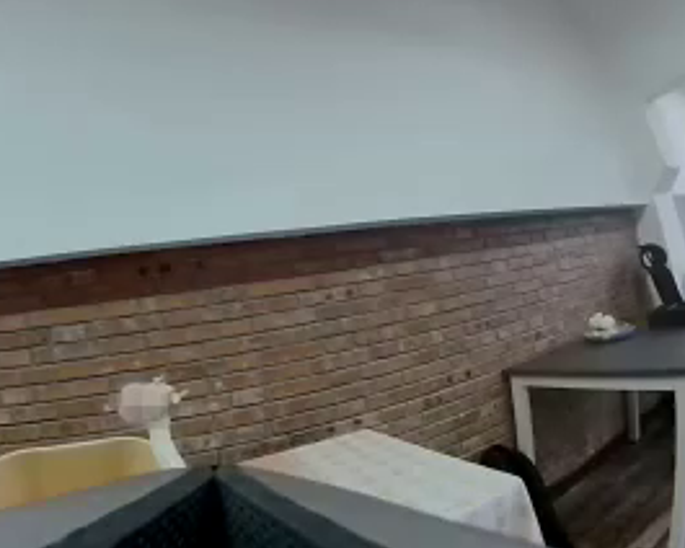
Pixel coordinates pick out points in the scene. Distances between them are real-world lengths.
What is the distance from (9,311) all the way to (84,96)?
0.78 metres

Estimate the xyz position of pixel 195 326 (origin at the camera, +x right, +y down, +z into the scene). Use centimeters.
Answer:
(-48.0, 17.9, 122.8)

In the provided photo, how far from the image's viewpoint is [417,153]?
1.65 meters

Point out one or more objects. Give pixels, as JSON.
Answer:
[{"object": "container", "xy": [65, 463]}]

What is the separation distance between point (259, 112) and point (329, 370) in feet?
3.20

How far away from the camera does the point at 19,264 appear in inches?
35.46

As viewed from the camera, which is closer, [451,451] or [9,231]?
[9,231]

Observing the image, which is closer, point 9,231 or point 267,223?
point 9,231

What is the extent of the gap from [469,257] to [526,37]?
65.03 inches

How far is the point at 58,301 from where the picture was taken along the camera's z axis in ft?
3.36

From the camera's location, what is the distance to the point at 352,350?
1.49 meters

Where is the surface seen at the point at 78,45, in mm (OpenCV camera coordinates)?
(-885, -849, 1067)

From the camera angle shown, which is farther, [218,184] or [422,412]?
[422,412]

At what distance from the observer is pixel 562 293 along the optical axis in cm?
217.4

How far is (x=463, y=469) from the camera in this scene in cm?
84.7

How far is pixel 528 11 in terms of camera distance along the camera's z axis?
2520 mm

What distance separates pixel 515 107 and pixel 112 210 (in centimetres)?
207.5

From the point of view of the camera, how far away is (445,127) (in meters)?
1.78
